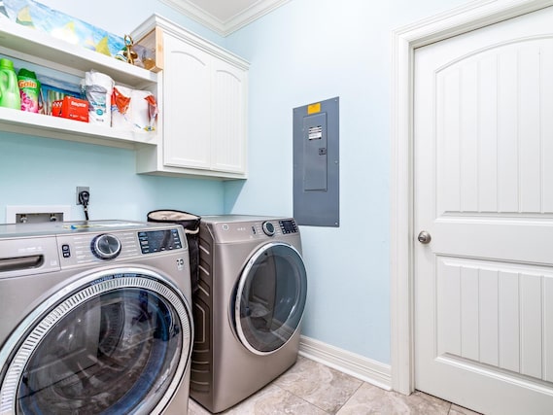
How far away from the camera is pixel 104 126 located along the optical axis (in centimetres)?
155

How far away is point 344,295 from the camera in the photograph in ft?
5.91

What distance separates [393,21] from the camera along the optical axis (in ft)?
5.24

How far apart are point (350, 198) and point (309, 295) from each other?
0.71m

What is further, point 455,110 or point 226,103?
point 226,103

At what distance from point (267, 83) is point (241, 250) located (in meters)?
1.37

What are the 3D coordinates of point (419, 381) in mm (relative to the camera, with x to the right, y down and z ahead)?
(788, 958, 1604)

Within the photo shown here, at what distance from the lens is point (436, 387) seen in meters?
1.55

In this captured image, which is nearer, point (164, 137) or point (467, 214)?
point (467, 214)

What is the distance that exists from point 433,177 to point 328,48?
3.40ft

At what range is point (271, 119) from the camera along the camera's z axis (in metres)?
2.15

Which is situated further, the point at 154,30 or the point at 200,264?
the point at 154,30

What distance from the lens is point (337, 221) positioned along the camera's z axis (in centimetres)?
183

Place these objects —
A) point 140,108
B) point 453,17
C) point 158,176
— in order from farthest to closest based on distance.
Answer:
1. point 158,176
2. point 140,108
3. point 453,17

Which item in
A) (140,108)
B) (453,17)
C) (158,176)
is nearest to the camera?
(453,17)

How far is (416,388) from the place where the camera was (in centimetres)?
161

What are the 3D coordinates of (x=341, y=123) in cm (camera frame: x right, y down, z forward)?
(40, -52, 180)

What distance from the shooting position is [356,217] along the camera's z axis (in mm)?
1753

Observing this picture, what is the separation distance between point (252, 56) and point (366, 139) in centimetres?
121

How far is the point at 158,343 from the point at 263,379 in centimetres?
70

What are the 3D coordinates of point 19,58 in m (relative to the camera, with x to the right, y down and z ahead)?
(-1.26, -0.73, 1.46)

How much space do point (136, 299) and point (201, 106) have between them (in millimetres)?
1332

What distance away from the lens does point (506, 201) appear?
1368 millimetres
